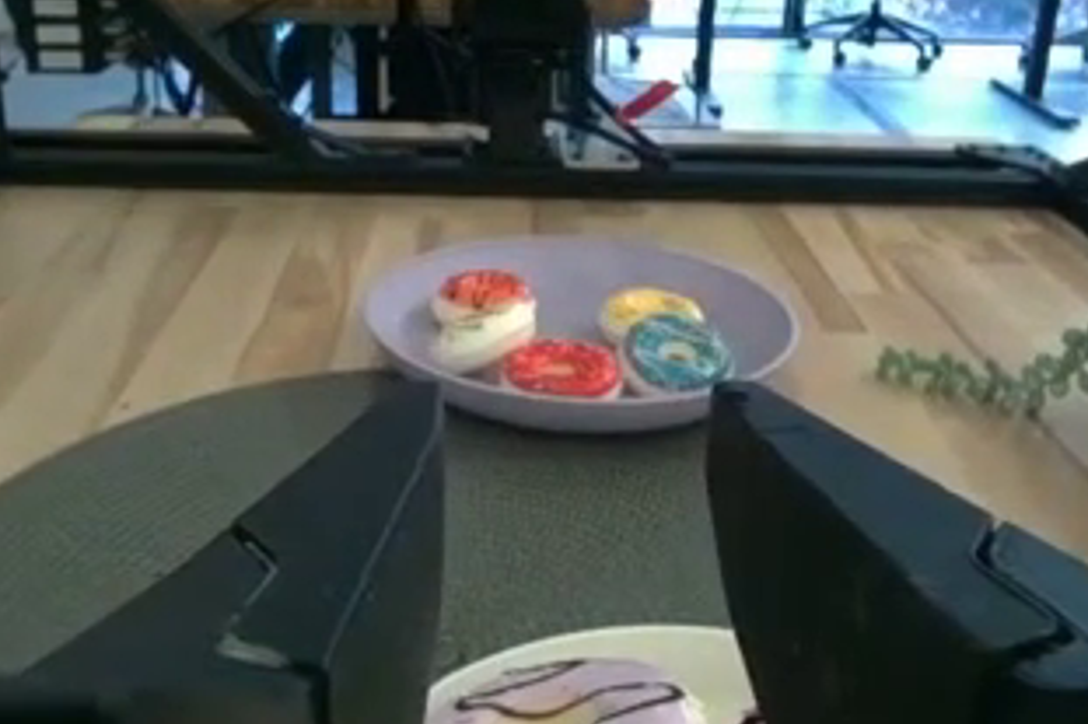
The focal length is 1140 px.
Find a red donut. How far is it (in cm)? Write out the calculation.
Pixel: (561, 365)
Endpoints: (505, 368), (620, 368)
Apparent size = 620 − 505 = 115 px
True size ≈ 4.8 cm
Distance from the camera = focal length × true size ÷ apparent size = 1140 × 4.8 ÷ 115 = 47.6 cm
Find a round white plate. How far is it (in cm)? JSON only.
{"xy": [694, 641], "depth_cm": 32.4}
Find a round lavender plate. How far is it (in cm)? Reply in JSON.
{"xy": [578, 271], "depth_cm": 60.0}
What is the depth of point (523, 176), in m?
0.758
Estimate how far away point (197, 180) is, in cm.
76.2
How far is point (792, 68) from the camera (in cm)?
478.2
